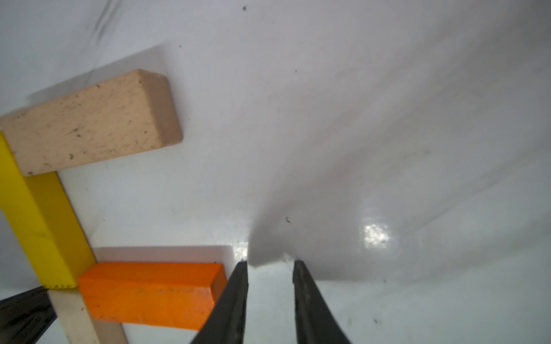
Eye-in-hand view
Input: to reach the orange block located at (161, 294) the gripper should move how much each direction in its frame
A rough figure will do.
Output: Left 56 mm; down 13 mm; back 2 mm.
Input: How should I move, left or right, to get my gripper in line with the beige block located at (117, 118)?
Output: Left.
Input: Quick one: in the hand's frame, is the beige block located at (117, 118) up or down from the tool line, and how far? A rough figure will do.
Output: Up 69 mm.
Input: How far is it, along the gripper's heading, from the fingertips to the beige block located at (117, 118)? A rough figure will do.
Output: 14 mm.
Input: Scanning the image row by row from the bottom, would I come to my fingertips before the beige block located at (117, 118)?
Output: Yes.
